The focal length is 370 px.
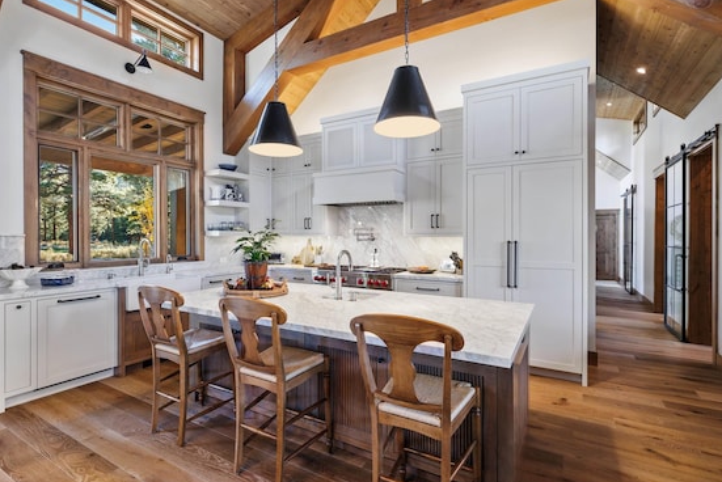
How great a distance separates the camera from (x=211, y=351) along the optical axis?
98.8 inches

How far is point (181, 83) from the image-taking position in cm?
473

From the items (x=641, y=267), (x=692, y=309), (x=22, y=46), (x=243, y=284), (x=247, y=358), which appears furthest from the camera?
(x=641, y=267)

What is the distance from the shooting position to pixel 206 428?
256cm

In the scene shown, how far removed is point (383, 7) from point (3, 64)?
438cm

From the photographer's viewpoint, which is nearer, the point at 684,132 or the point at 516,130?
the point at 516,130

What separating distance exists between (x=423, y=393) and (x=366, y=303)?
91 cm

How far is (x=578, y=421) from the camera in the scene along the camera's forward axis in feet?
8.84

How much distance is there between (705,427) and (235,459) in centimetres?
316

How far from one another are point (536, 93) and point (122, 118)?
4327 millimetres

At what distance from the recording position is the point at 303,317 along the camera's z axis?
82.6 inches

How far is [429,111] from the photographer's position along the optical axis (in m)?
2.27

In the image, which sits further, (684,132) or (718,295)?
(684,132)

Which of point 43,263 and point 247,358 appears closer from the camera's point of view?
point 247,358

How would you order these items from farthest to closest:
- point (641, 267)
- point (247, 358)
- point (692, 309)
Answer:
point (641, 267) > point (692, 309) > point (247, 358)

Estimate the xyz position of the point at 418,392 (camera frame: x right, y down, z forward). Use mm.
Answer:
(265, 702, 1726)

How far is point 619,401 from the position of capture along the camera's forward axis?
120 inches

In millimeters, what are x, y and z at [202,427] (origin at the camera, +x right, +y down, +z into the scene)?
(-1107, 1303, 2570)

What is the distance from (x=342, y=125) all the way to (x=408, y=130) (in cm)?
247

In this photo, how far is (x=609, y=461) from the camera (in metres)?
2.22

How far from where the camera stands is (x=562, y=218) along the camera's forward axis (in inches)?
134

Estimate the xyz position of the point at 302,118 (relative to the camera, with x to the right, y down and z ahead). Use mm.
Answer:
(-938, -1932, 5932)

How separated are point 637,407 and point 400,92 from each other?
2977 millimetres
